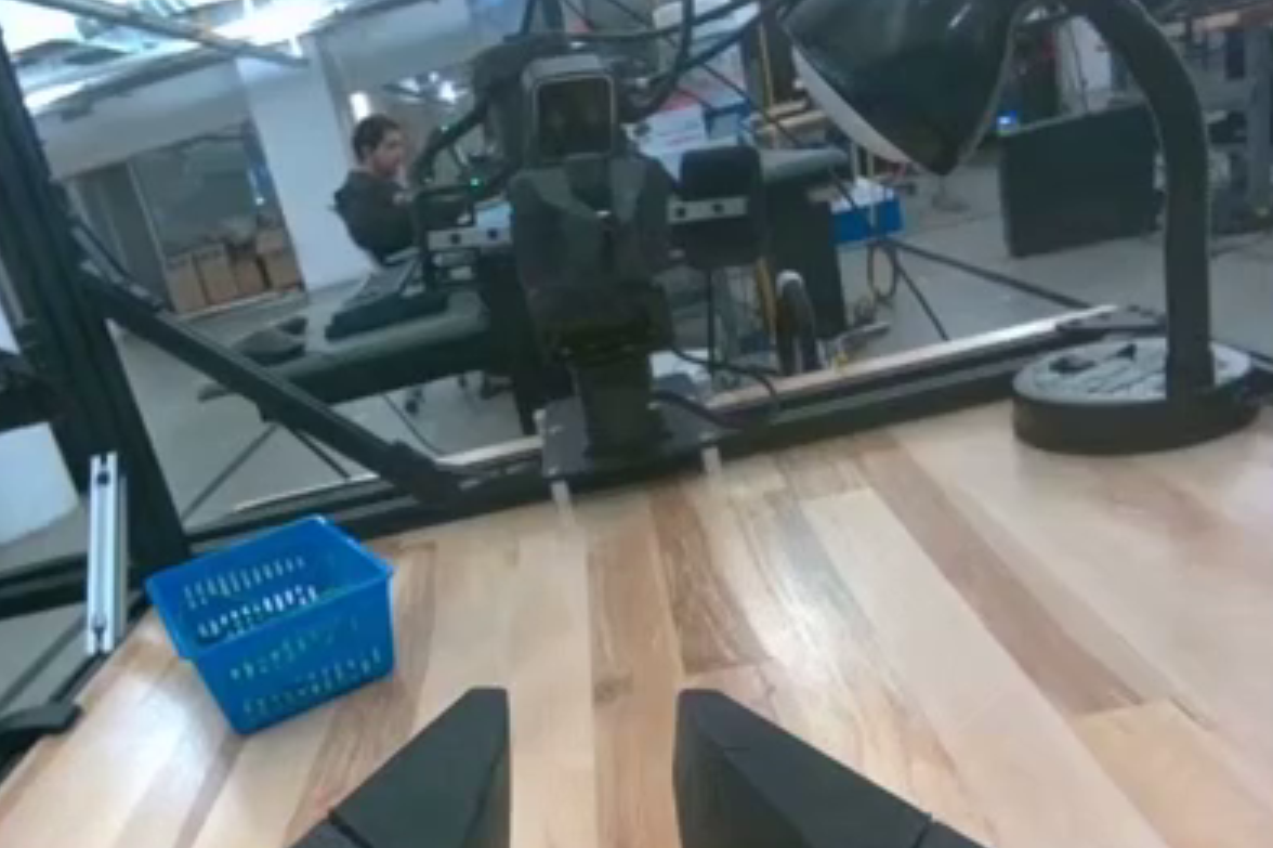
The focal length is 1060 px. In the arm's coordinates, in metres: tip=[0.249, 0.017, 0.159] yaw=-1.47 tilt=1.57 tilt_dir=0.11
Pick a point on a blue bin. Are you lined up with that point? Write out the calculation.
Blue bin: pixel (284, 654)
Going straight down, the gripper lands: below the picture
Error right in the picture: about -0.154 m
Error up in the picture: about 0.380 m
Picture right, in the arm's axes = (cos(yaw), sin(yaw)) = (cos(-1.47), sin(-1.47)) = (0.101, -0.995)
Picture up, in the arm's axes = (-sin(yaw), cos(yaw)) = (0.995, 0.101)
Move = error right * picture right + error up * picture up = -0.154 * (0.101, -0.995) + 0.380 * (0.995, 0.101) = (0.363, 0.192) m
New position = tip + move = (0.249, 0.017) + (0.363, 0.192) = (0.612, 0.209) m
Length of the move = sqrt(0.363^2 + 0.192^2) = 0.411 m
Lined up (within 0.02 m)? 0.411 >= 0.02, so no
